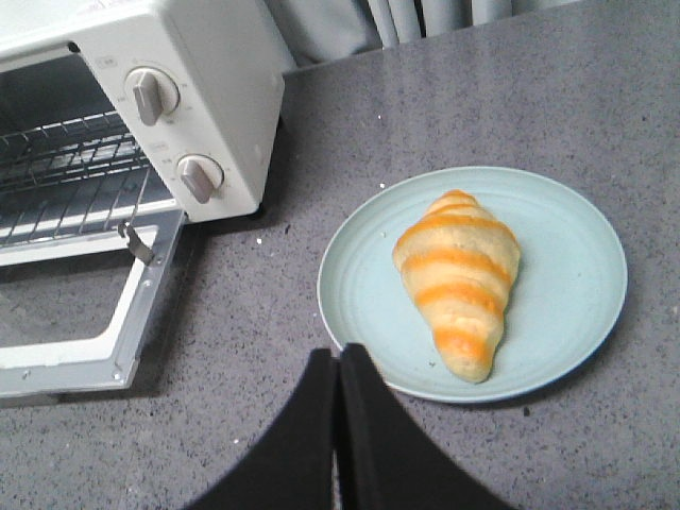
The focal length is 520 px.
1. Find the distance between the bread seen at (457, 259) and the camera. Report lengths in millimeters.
327
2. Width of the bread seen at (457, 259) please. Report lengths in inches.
2.9
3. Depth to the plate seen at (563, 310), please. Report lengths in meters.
0.331
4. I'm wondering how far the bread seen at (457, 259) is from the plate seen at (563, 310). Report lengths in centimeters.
7.5
